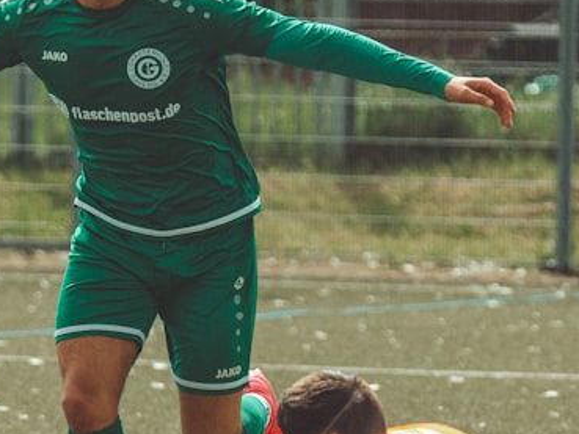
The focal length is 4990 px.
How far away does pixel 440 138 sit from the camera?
3098cm

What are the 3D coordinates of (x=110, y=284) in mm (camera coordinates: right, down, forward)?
(-456, 172, 12710)

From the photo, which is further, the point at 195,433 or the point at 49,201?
the point at 49,201

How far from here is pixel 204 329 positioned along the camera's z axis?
1277cm

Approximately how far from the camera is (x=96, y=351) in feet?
41.4

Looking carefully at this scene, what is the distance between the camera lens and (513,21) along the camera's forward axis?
30.5 m

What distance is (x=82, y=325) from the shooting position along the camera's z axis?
1266cm

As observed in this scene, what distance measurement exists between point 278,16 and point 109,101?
486mm

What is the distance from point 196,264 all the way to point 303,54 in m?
0.83

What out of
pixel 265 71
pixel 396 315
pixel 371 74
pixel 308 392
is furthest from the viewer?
pixel 265 71

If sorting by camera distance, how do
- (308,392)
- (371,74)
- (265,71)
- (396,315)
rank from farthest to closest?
(265,71), (396,315), (371,74), (308,392)

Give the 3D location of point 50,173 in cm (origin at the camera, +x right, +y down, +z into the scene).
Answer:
(-150, -28, 3133)

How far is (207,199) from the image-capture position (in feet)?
41.9

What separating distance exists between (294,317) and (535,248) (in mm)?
5266

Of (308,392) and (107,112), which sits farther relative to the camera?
(107,112)

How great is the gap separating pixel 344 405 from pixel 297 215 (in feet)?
69.2

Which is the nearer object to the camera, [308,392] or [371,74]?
[308,392]

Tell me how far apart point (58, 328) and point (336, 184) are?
1819 centimetres

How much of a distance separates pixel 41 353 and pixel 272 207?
8528 mm

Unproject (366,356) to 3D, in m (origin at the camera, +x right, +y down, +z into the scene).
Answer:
(0.35, 0.64, 22.73)

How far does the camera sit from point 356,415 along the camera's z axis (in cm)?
997

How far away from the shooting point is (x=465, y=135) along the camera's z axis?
31.0 metres

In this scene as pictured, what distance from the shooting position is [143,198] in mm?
12722
